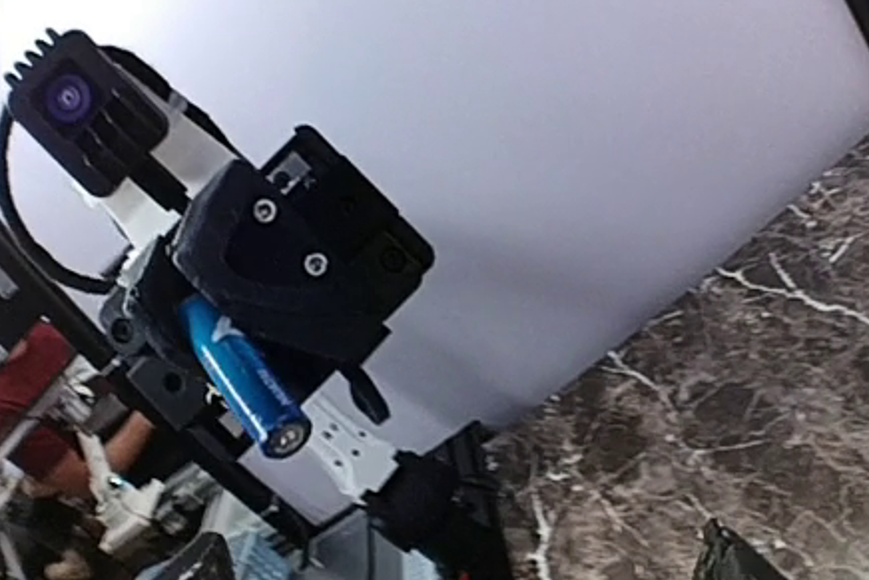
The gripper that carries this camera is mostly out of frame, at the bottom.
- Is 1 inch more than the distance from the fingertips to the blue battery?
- No.
